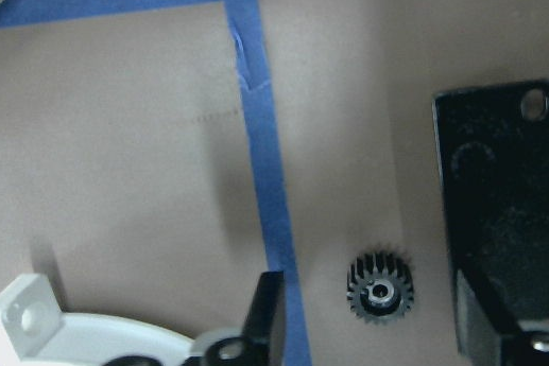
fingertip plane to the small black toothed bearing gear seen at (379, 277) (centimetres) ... 1.3
